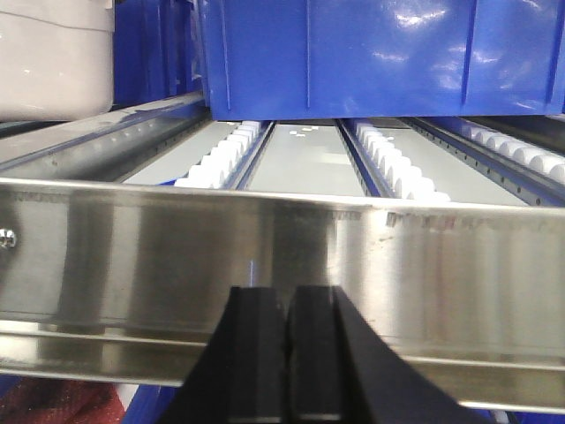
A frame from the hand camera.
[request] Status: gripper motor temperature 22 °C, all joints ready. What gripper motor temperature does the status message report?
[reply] The gripper motor temperature is 22 °C.
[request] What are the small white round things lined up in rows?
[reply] Rollers
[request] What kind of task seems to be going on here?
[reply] Handling items on a roller rack
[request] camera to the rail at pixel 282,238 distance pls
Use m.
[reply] Around 0.176 m
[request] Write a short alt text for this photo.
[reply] Metal frame with rows of white rollers
